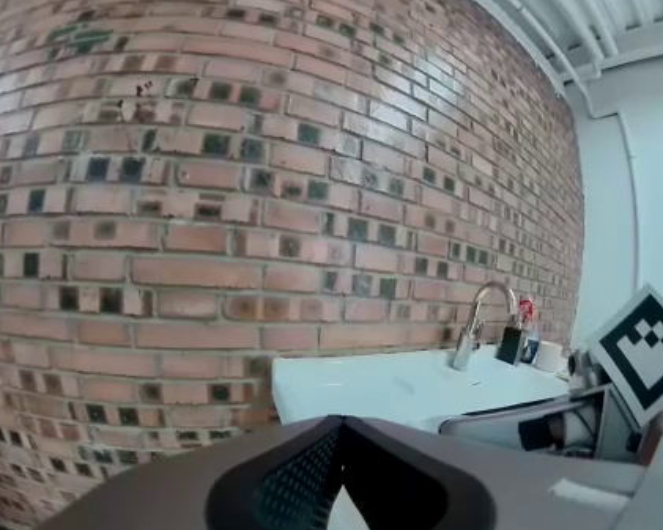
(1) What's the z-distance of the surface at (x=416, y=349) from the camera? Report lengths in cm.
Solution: 59.2 centimeters
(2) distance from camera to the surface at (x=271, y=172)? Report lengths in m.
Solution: 0.451 meters
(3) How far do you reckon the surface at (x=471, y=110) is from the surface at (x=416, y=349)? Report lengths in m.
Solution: 0.797 meters
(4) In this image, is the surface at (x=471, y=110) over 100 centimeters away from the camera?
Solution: no
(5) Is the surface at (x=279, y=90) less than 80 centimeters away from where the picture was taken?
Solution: yes
